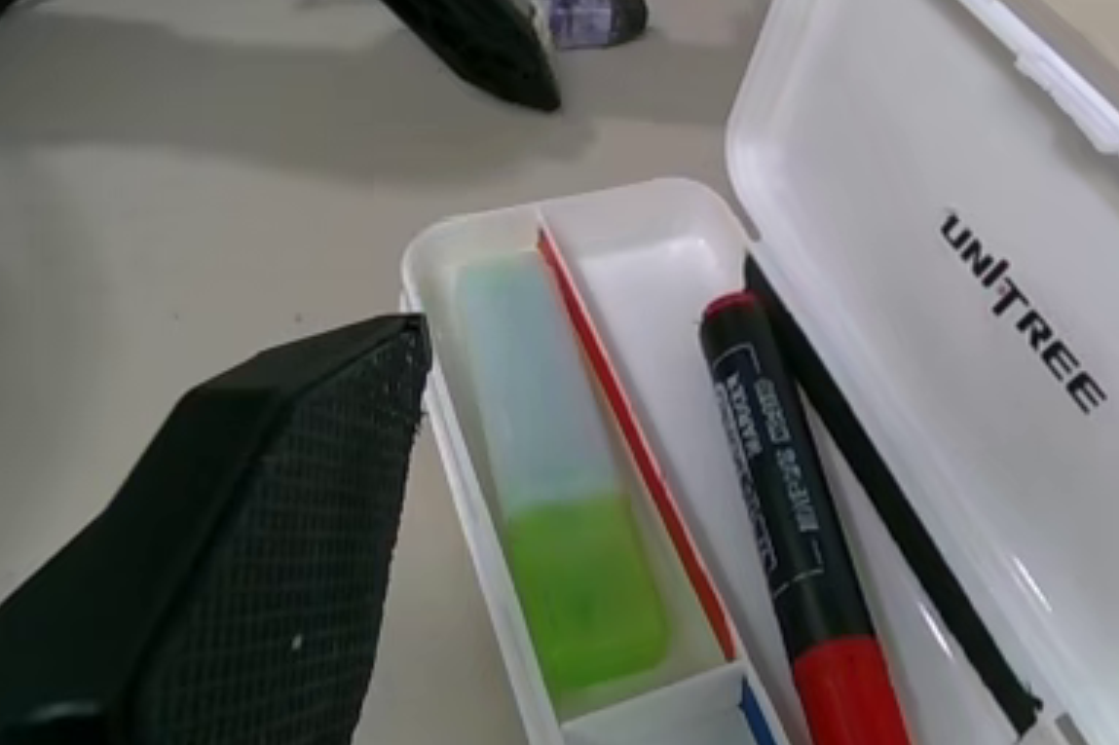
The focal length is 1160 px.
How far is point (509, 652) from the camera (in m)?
0.226
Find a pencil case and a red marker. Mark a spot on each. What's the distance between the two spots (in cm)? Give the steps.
Pencil case: pixel (983, 331), depth ≈ 24.9 cm
Red marker: pixel (813, 562), depth ≈ 23.7 cm
Gap across the image ≈ 6.0 cm
Depth gap = 24.9 − 23.7 = 1.2 cm
Straight-line distance = √(gap across the image² + depth gap²) = √(6.0² + 1.2²) = 6.1 cm
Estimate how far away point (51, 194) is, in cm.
32.0
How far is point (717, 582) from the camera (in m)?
0.255
